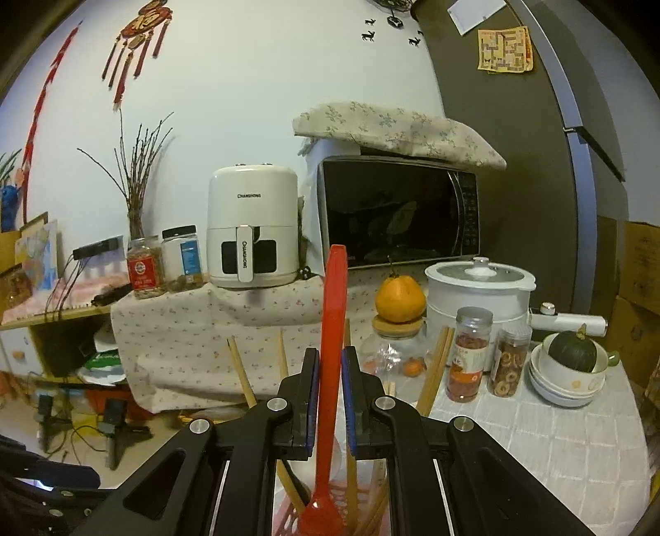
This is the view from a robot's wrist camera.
hey which is further back, pixel (492,254) or pixel (309,442) pixel (492,254)
hey which is further back, pixel (128,222) or pixel (229,176) pixel (128,222)
Tell me how far into the scene pixel (447,139) sits, measured from the camera. Give it in m. Leave out the unit. 0.520
